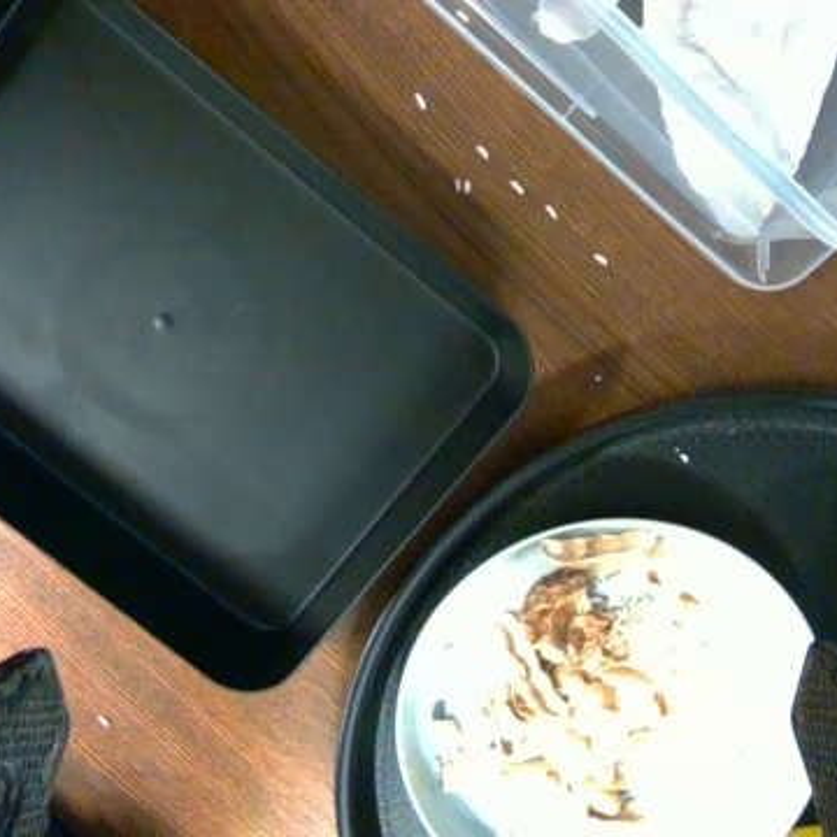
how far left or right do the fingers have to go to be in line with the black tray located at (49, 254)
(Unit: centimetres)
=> left: 16.5
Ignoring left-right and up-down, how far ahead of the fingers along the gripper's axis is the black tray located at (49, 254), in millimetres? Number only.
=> 249
